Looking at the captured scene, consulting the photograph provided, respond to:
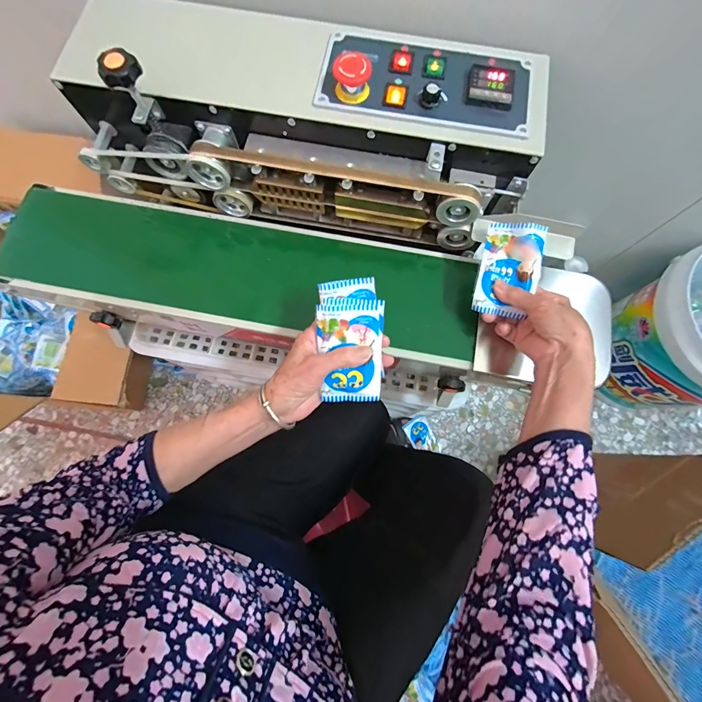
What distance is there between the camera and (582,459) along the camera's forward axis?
28.3cm

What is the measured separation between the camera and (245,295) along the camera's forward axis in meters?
1.205

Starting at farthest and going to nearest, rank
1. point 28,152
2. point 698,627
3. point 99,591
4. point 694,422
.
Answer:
point 694,422 > point 28,152 > point 698,627 > point 99,591

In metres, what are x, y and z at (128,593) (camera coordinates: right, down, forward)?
(-0.143, 0.156, 0.217)

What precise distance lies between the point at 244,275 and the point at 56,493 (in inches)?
38.61

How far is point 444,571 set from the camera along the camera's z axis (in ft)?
1.151

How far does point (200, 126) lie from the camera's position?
39.8 centimetres

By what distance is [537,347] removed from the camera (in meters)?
0.351

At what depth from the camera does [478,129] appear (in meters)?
0.361

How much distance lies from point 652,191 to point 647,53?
0.211 meters

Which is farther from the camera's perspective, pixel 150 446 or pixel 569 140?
pixel 569 140

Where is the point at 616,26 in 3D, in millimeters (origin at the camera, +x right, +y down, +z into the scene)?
(431, -527, 547)

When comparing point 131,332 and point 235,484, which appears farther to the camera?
point 131,332

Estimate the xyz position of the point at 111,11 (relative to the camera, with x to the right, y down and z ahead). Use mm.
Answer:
(-276, -392, 389)

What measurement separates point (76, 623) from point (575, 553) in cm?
32.1

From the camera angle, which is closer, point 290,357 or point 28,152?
point 290,357

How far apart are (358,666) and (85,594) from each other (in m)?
0.283

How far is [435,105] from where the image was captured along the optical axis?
0.364 metres

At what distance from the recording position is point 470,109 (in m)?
0.364

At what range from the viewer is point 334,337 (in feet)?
1.121

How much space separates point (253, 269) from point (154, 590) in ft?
3.462

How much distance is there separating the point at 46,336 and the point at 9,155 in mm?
350

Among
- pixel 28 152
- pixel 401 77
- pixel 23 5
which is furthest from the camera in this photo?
pixel 23 5
